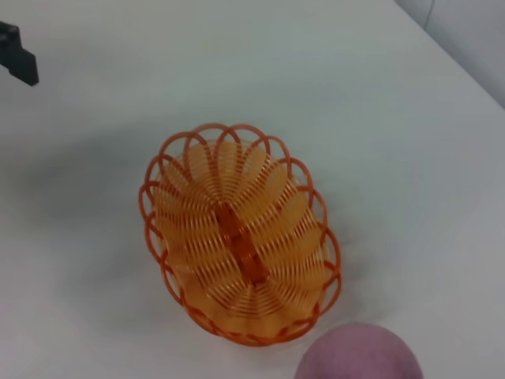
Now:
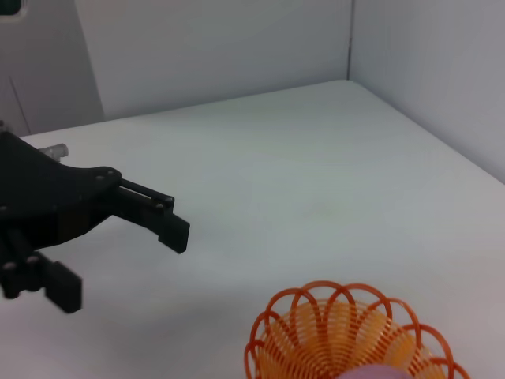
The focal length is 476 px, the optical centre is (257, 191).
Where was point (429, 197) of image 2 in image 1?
[327, 26]
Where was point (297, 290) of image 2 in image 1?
[188, 134]
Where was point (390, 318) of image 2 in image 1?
[268, 154]
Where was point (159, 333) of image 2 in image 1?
[67, 176]
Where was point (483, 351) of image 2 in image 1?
[349, 174]
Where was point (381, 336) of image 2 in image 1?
[262, 169]
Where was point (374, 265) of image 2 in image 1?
[267, 102]
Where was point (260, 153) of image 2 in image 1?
out of view
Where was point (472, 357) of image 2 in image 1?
[339, 179]
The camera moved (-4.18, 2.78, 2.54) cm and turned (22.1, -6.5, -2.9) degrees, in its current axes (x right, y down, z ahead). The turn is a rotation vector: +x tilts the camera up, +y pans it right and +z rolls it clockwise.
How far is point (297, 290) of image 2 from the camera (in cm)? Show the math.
In image 1: (188, 134)
Lens distortion: small
Without the rotation = (188, 134) rotated by (-22.1, 6.5, 2.9) degrees = (240, 319)
Parallax in x = 240 − 297 = -57 px
Pixels from centre = 240 − 257 = -17 px
Depth = (focal length × move right − pixels from centre × move ahead) / parallax = (476 × (-4.18) − (-17) × 2.54) / (-57) = (-1989.68 − (-43.18)) / (-57) = -1946.5 / (-57) = 34.1 cm
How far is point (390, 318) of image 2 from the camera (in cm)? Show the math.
In image 1: (268, 154)
Lens distortion: small
Without the rotation = (268, 154) rotated by (-22.1, 6.5, 2.9) degrees = (322, 345)
Parallax in x = 322 − 390 = -68 px
Pixels from centre = 322 − 257 = 65 px
Depth = (focal length × move right − pixels from centre × move ahead) / parallax = (476 × (-4.18) − 65 × 2.54) / (-68) = (-1989.68 − 165.1) / (-68) = -2154.78 / (-68) = 31.7 cm
